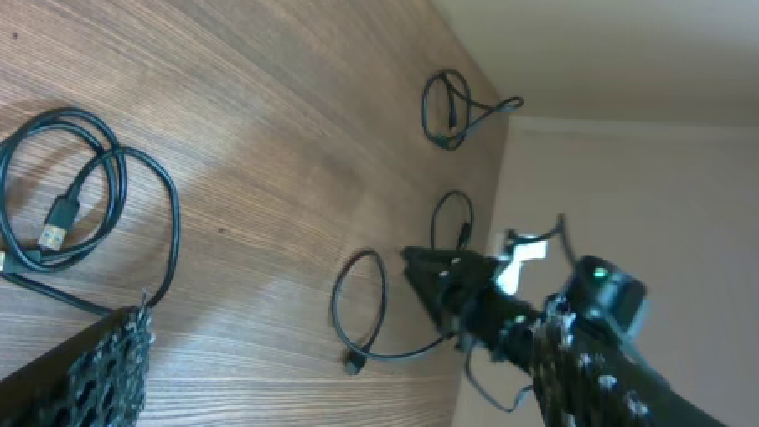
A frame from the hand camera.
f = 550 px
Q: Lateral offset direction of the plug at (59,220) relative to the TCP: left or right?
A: left
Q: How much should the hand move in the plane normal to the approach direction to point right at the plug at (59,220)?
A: left 17.5 cm, down 11.1 cm
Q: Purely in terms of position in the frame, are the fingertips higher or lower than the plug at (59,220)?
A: lower
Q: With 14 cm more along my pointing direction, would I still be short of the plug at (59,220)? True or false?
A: true
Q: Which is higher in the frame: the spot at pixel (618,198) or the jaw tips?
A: the spot at pixel (618,198)
